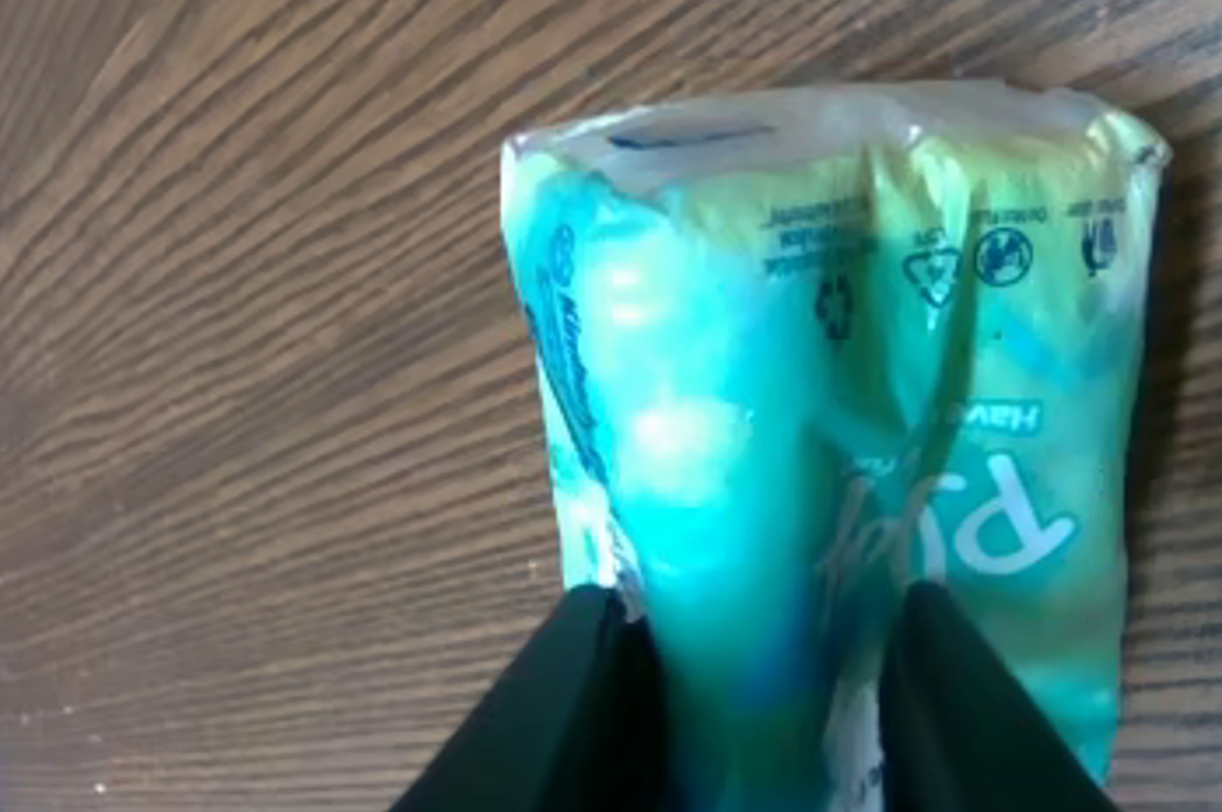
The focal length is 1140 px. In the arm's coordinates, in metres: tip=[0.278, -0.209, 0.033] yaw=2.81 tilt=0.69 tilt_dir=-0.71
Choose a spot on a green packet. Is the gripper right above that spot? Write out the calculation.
Green packet: at (831, 264)
Going straight down, the gripper lands at: (717, 645)
Gap right in the image ≈ 0.010 m
Gap up in the image ≈ 0.034 m
Image right, in the arm's axes = (cos(yaw), sin(yaw)) = (cos(2.81), sin(2.81)) = (-0.946, 0.326)
Image up, in the arm's axes = (-sin(yaw), cos(yaw)) = (-0.326, -0.946)
Move = gap right × image right + gap up × image up = 0.010 × (-0.946, 0.326) + 0.034 × (-0.326, -0.946) = (-0.021, -0.029) m
New position = tip + move = (0.278, -0.209) + (-0.021, -0.029) = (0.257, -0.238) m
Length of the move = √((-0.021)² + (-0.029)²) = 0.036 m
Lined up (within 0.02 m)? 0.036 ≥ 0.02, so no
